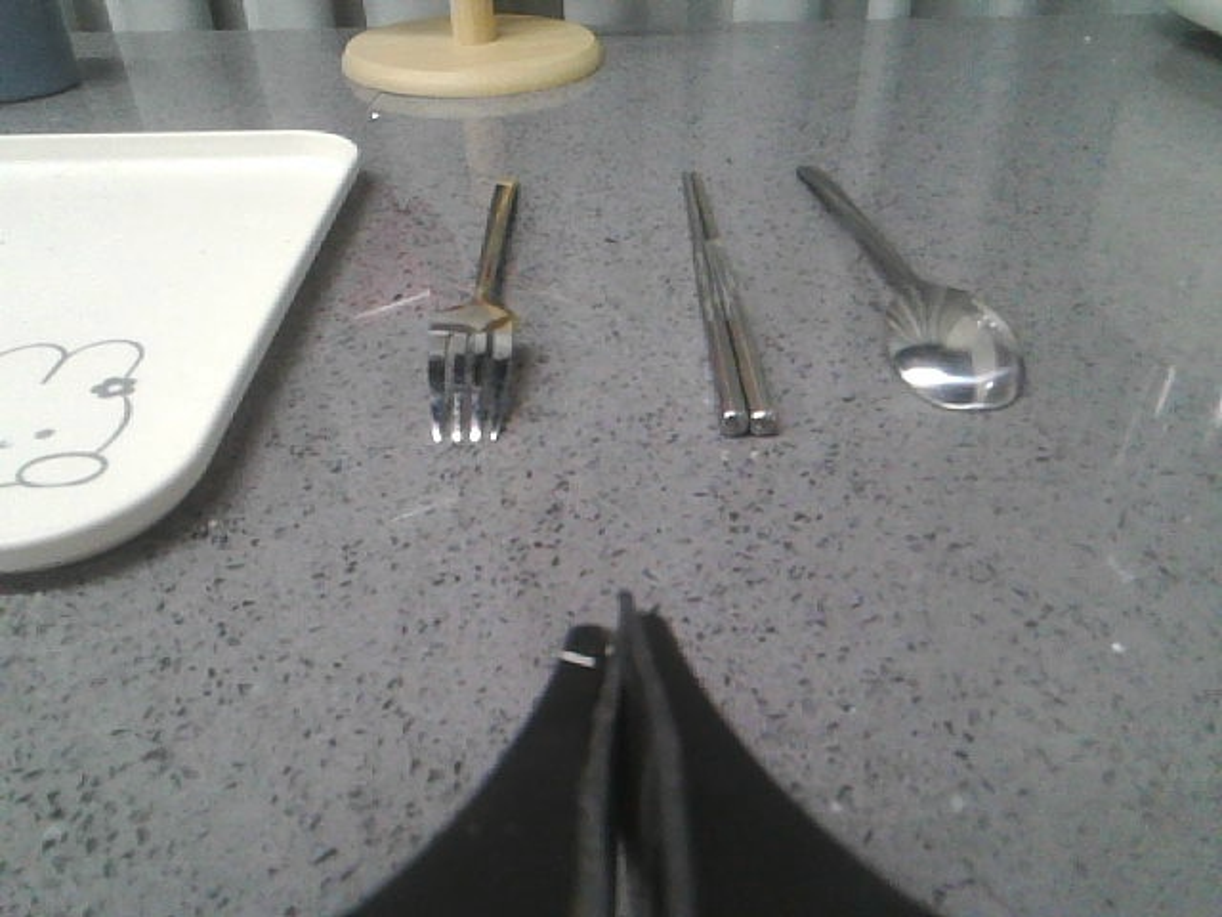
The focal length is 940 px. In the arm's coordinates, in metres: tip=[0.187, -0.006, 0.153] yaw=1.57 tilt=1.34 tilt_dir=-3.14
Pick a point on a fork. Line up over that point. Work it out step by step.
Fork: at (480, 325)
Spot straight below the gripper: (648, 902)
Error right in the picture ≈ -0.040 m
Error up in the picture ≈ 0.158 m
Picture right, in the arm's axes = (cos(yaw), sin(yaw)) = (cos(1.57), sin(1.57)) = (0.001, 1.000)
Picture up, in the arm's axes = (-sin(yaw), cos(yaw)) = (-1.000, 0.001)
Move = error right × picture right + error up × picture up = -0.040 × (0.001, 1.000) + 0.158 × (-1.000, 0.001) = (-0.158, -0.040) m
Goal = tip + move = (0.187, -0.006) + (-0.158, -0.040) = (0.029, -0.046) m
Length of the move = √((-0.158)² + (-0.040)²) = 0.163 m
Already lined up (within 0.02 m)? 0.163 ≥ 0.02, so no
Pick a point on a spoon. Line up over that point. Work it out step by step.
Spoon: at (917, 287)
Spot straight below the gripper: (648, 902)
Error right in the picture ≈ 0.095 m
Error up in the picture ≈ 0.200 m
Picture right, in the arm's axes = (cos(yaw), sin(yaw)) = (cos(1.57), sin(1.57)) = (0.001, 1.000)
Picture up, in the arm's axes = (-sin(yaw), cos(yaw)) = (-1.000, 0.001)
Move = error right × picture right + error up × picture up = 0.095 × (0.001, 1.000) + 0.200 × (-1.000, 0.001) = (-0.200, 0.095) m
Goal = tip + move = (0.187, -0.006) + (-0.200, 0.095) = (-0.013, 0.089) m
Length of the move = √((-0.200)² + 0.095²) = 0.221 m
Already lined up (within 0.02 m)? 0.221 ≥ 0.02, so no
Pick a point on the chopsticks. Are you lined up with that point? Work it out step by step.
Chopsticks: at (726, 316)
Spot straight below the gripper: (648, 902)
Error right in the picture ≈ 0.031 m
Error up in the picture ≈ 0.177 m
Picture right, in the arm's axes = (cos(yaw), sin(yaw)) = (cos(1.57), sin(1.57)) = (0.001, 1.000)
Picture up, in the arm's axes = (-sin(yaw), cos(yaw)) = (-1.000, 0.001)
Move = error right × picture right + error up × picture up = 0.031 × (0.001, 1.000) + 0.177 × (-1.000, 0.001) = (-0.177, 0.031) m
Goal = tip + move = (0.187, -0.006) + (-0.177, 0.031) = (0.010, 0.025) m
Length of the move = √((-0.177)² + 0.031²) = 0.180 m
Lined up (within 0.02 m)? 0.180 ≥ 0.02, so no
